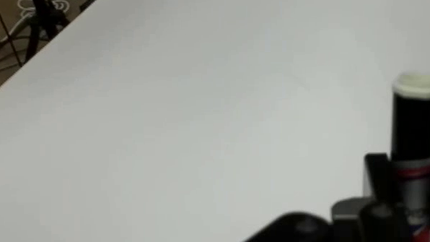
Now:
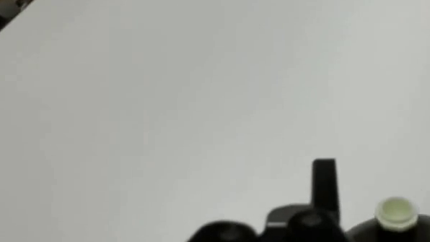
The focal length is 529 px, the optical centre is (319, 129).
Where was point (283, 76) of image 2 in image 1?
[216, 174]
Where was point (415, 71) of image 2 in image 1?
[334, 165]
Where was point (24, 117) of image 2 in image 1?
out of view
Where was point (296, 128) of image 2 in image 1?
[229, 222]
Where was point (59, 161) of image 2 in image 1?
out of view
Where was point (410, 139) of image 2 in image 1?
hidden
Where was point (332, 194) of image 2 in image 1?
on the gripper
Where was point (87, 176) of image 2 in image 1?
out of view
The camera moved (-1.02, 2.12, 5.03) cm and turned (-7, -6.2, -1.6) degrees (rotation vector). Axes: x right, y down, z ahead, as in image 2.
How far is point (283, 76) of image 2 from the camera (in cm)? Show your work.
Match in image 1: (216, 174)
Lens distortion: small
Corrected for the turn = (216, 174) rotated by (7, 6.2, 1.6) degrees = (274, 107)
Shift in y = 107 - 76 = 31 px
Pixels from centre = 107 - 129 = -22 px
Depth = (focal length * move down - pixels from centre * move ahead) / shift = (529 * 2.12 - (-22) * 5.03) / 31 = (1121.48 - (-110.66)) / 31 = 1232.14 / 31 = 39.7 cm
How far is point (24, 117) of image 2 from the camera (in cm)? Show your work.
Match in image 1: out of view, so can't triangulate
Depth: about 38.0 cm
